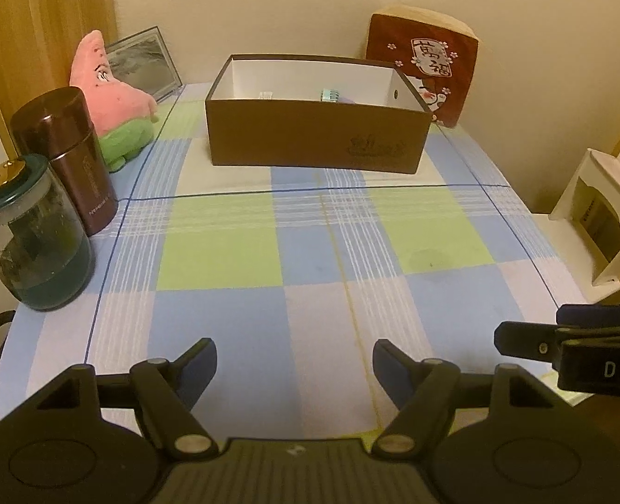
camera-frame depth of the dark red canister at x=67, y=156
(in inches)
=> 13.1 inches
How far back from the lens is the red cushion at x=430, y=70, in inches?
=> 24.6 inches
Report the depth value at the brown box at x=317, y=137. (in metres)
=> 0.505 metres
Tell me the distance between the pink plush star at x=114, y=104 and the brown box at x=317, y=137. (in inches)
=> 12.9 inches
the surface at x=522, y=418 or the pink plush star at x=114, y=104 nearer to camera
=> the surface at x=522, y=418
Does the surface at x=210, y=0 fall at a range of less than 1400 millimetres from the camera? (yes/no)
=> yes
